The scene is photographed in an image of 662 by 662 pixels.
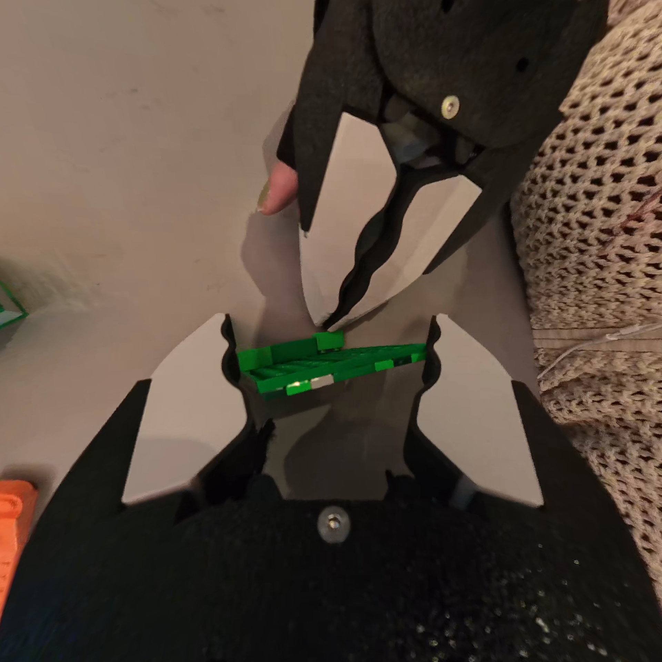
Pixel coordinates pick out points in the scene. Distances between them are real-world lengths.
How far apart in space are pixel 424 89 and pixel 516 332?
0.632 ft

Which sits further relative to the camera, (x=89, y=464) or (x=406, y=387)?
(x=406, y=387)

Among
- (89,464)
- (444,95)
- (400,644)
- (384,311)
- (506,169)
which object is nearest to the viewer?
(400,644)

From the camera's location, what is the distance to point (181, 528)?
49 millimetres

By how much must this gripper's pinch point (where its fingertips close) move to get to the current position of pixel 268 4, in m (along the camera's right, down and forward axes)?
(-0.037, -0.183, 0.019)

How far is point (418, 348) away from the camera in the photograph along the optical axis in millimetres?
110

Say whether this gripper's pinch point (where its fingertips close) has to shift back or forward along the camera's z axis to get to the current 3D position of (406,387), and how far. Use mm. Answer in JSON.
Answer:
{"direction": "forward", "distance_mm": 35}

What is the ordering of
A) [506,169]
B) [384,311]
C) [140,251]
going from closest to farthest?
[506,169], [140,251], [384,311]

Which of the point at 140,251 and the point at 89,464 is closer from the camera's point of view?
the point at 89,464

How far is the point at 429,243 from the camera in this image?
0.122m

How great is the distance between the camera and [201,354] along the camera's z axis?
0.315 ft

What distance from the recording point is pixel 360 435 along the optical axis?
0.539 feet

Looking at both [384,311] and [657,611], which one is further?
[384,311]

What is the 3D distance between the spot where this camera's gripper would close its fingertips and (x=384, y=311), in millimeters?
47

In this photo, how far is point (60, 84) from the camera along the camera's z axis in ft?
0.408

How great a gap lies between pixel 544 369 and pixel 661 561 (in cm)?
11.7

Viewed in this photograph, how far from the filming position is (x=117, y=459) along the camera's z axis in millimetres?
64

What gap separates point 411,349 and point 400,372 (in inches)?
2.84

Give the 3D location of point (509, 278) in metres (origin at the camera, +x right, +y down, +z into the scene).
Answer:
(0.141, -0.041, 0.220)

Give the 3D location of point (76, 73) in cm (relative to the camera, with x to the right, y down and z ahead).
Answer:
(-11.6, -11.8, 12.7)

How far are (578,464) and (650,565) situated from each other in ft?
0.580

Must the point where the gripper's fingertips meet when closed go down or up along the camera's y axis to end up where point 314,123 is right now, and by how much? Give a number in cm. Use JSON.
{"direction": "up", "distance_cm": 5.7}

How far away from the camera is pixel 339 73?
0.271 ft

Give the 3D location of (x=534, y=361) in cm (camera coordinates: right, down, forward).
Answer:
(16.4, 2.4, 22.4)

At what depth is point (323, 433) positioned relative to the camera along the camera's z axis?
156 millimetres

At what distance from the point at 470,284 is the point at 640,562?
18.1 centimetres

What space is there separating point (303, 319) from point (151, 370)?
0.255ft
